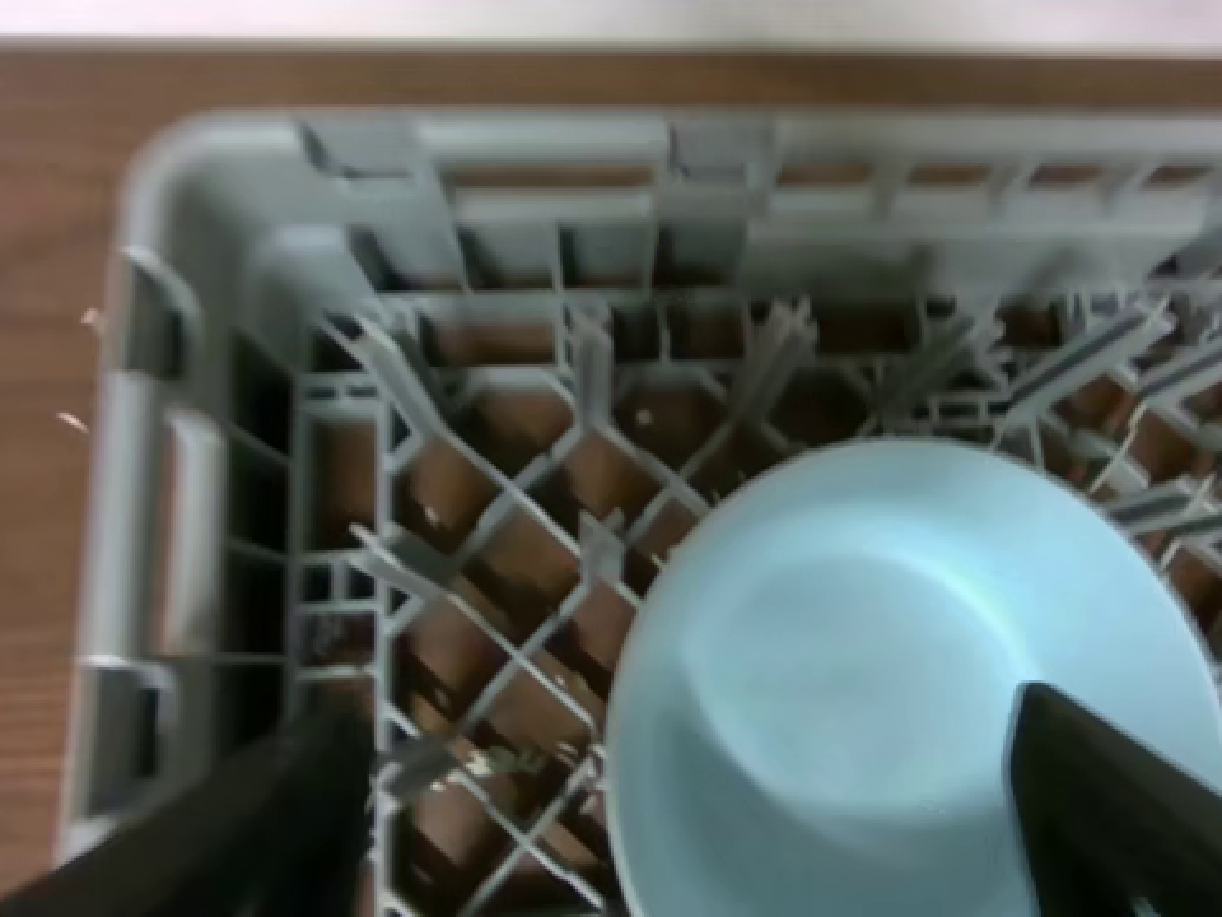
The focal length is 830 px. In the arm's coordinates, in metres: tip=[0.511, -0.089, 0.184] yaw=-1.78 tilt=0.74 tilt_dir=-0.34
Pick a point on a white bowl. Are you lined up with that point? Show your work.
White bowl: pixel (907, 576)
Spot straight below the gripper: (650, 739)
Gap right in the image ≈ 0.059 m
Gap up in the image ≈ 0.036 m
Image right, in the arm's axes = (cos(yaw), sin(yaw)) = (cos(-1.78), sin(-1.78)) = (-0.208, -0.978)
Image up, in the arm's axes = (-sin(yaw), cos(yaw)) = (0.978, -0.208)
Move = gap right × image right + gap up × image up = 0.059 × (-0.208, -0.978) + 0.036 × (0.978, -0.208) = (0.023, -0.065) m
Target = tip + move = (0.511, -0.089) + (0.023, -0.065) = (0.534, -0.154) m
Length of the move = √(0.023² + (-0.065)²) = 0.069 m
Lined up (within 0.02 m)? 0.069 ≥ 0.02, so no
